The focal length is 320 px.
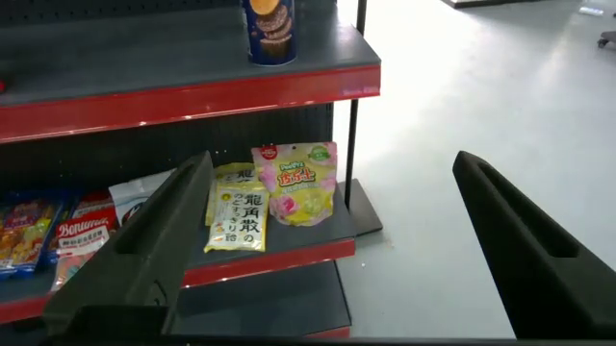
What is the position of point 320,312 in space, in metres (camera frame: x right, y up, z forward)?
(0.041, -0.451, 1.032)

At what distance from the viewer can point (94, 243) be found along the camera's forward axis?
2.235 feet

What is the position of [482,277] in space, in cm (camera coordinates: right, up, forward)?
(67.3, -40.0, 123.1)

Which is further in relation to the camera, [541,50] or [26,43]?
[541,50]

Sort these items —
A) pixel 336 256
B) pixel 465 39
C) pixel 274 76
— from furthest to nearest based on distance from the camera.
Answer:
pixel 465 39
pixel 336 256
pixel 274 76

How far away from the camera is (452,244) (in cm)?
134.0

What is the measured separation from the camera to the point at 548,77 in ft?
7.500

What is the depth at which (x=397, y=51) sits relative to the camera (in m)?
2.520

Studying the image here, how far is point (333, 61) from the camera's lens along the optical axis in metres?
0.410

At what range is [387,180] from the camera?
1.604 metres

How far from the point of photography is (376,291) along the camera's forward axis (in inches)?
46.89

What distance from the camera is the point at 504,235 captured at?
95mm

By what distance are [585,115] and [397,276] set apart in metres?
1.763

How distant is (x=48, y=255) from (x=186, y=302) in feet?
1.504

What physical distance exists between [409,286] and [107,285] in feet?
4.193

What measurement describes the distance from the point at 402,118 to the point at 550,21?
2.233 m

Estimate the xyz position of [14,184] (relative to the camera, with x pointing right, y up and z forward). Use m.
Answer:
(-0.742, -0.025, 0.802)

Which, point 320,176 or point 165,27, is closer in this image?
point 165,27

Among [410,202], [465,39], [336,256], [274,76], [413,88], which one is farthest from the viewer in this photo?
[465,39]

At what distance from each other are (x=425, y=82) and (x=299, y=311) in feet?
5.996

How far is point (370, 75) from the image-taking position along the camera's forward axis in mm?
414

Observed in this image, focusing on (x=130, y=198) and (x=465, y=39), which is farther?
(x=465, y=39)

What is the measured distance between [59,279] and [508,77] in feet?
8.862
